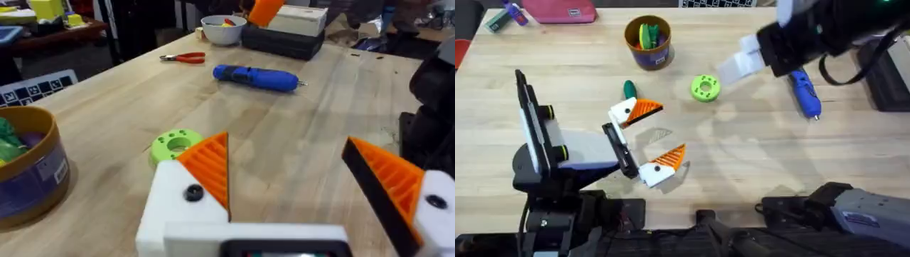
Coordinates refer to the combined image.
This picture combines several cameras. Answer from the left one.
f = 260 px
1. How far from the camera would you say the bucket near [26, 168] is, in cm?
28.5 cm
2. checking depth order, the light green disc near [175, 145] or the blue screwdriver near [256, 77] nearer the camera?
the light green disc
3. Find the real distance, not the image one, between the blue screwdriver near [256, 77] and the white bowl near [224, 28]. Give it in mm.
286 mm
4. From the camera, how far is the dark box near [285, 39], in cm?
77.6 cm
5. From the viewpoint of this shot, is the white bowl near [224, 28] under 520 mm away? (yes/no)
no
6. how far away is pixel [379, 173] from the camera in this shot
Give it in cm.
16.5 cm
